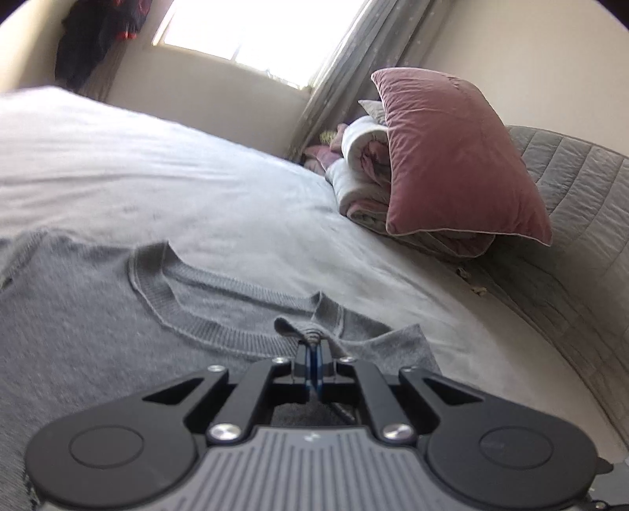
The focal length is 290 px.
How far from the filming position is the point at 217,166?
24.36 inches

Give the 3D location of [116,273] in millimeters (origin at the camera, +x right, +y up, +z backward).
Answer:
(-145, 3, -183)

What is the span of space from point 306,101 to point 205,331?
2.248 meters

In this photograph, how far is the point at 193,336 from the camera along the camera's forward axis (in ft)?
0.573

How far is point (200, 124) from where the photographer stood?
1887mm

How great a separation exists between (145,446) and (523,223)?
27.35 inches

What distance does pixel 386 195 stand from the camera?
712 mm

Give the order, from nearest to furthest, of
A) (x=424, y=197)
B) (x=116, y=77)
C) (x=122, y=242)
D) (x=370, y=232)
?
(x=122, y=242), (x=424, y=197), (x=370, y=232), (x=116, y=77)

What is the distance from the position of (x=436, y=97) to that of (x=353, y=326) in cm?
66.1

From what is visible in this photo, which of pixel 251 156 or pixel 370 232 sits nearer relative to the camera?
pixel 370 232

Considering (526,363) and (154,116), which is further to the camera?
(154,116)

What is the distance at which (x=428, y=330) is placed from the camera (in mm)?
341

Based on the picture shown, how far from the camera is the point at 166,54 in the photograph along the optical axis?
1.561m

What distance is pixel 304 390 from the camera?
0.097 m

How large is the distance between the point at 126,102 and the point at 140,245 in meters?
2.336

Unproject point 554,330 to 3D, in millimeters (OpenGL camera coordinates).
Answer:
(598, -130, -531)

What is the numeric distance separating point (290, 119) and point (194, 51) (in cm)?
98.1

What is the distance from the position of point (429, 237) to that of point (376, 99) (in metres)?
1.693

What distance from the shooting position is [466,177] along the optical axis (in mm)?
524

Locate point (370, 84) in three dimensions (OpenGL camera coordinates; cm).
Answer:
(44.4, 144.7, -182.9)

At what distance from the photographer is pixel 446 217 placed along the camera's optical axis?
1.818 ft

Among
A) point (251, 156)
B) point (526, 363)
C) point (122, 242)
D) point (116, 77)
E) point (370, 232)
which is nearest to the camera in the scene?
point (122, 242)

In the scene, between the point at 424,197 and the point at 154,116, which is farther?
the point at 154,116
